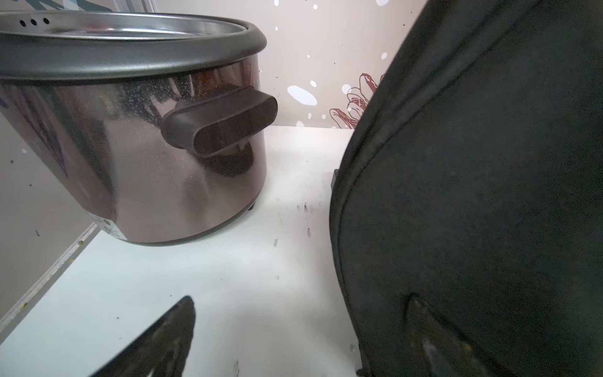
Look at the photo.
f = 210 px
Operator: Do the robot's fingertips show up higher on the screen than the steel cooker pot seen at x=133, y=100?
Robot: No.
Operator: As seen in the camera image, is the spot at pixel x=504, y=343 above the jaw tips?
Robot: No.
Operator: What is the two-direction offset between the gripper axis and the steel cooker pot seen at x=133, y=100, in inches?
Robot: Left 3.7 inches, up 2.9 inches.
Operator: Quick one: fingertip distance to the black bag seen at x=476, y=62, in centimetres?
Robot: About 10.5 centimetres.
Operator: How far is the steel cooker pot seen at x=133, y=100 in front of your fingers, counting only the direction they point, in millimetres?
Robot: About 66 millimetres.
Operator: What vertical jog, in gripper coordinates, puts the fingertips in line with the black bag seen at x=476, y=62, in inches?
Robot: Up 3.5 inches.
